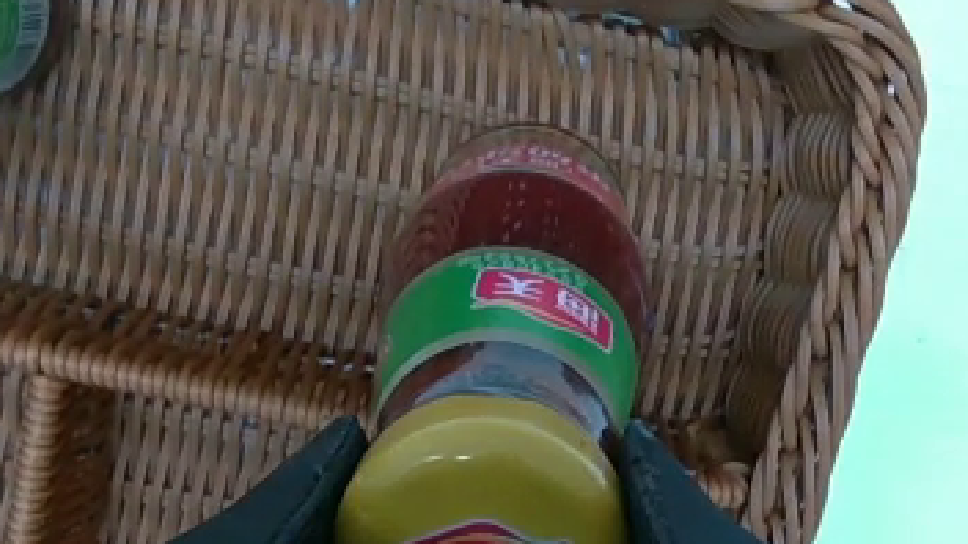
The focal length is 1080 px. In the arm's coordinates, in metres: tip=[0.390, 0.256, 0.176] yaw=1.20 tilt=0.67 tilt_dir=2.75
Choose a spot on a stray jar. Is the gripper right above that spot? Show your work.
Stray jar: pixel (485, 531)
Spot straight below the gripper: (492, 440)
Offset right in the image ≈ 0.001 m
Offset up in the image ≈ 0.001 m
Image right, in the arm's axes = (cos(yaw), sin(yaw)) = (cos(1.20), sin(1.20)) = (0.362, 0.932)
Image up, in the arm's axes = (-sin(yaw), cos(yaw)) = (-0.932, 0.362)
Move = offset right × image right + offset up × image up = 0.001 × (0.362, 0.932) + 0.001 × (-0.932, 0.362) = (-0.001, 0.001) m
Target = tip + move = (0.390, 0.256) + (-0.001, 0.001) = (0.389, 0.257) m
Length of the move = √((-0.001)² + 0.001²) = 0.001 m
Lined up (within 0.02 m)? 0.001 < 0.02, so yes
